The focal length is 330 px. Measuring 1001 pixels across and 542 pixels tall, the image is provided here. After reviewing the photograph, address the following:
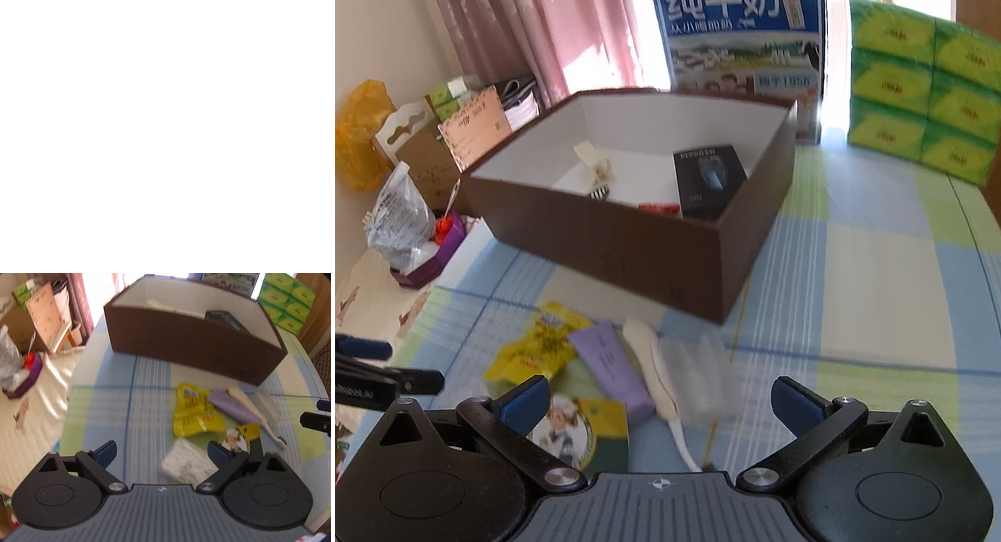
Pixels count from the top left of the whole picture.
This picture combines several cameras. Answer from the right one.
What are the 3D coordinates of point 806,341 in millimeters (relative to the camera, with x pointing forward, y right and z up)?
(273, 120, -60)

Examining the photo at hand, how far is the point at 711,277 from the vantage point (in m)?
0.250

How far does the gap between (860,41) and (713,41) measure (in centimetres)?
21.9

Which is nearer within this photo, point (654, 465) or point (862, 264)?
point (654, 465)

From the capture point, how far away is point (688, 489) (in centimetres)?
5.1

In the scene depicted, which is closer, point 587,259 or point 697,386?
point 697,386

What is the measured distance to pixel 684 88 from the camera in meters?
0.404

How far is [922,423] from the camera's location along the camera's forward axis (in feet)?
0.215

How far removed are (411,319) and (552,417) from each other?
0.827m

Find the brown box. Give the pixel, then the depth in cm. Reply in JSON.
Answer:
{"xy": [625, 251], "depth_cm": 28.5}

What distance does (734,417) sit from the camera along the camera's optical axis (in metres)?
0.242

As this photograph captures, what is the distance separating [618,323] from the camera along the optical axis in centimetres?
32.0

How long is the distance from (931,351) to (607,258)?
0.319 meters

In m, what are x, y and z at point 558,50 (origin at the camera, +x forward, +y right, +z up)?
(1.228, -0.481, 1.005)

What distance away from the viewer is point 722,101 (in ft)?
1.263

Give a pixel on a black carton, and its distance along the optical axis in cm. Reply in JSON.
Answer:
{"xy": [708, 179], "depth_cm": 36.8}

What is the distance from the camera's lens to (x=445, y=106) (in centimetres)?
104.2

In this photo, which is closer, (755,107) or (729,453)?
(729,453)

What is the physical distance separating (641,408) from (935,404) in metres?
0.252
